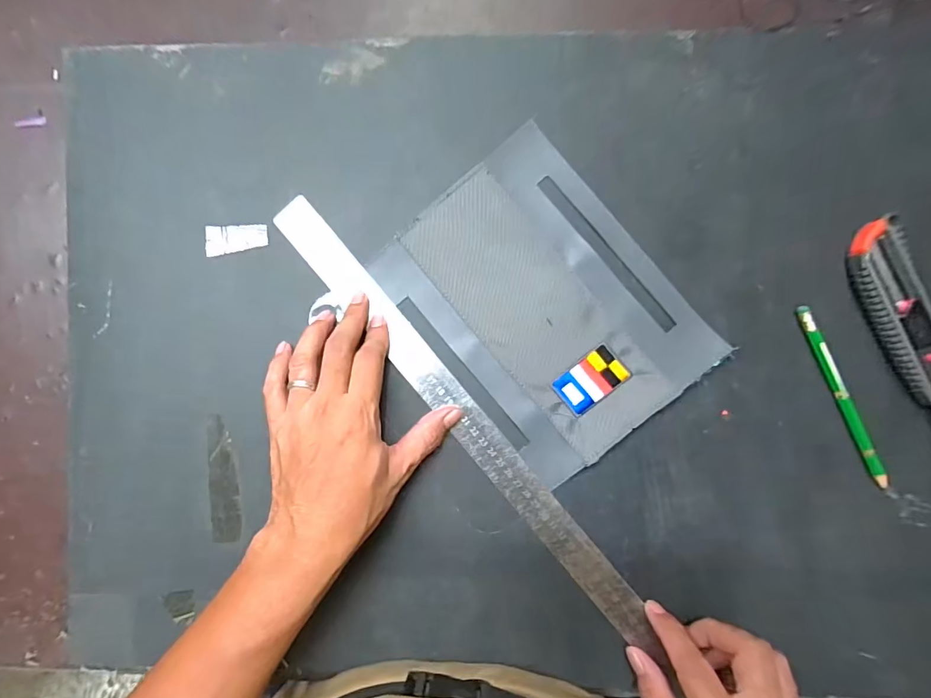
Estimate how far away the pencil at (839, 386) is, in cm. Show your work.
Opposite edges: (799, 306), (886, 490)
Actual size across the view ≈ 14.3 cm
Apparent size = √((886 - 799)² + (490 - 306)²) = 204 px
Focal length ≈ 460 px
Depth = focal length × actual size / apparent size = 460 × 14.3 / 204 = 32.2 cm
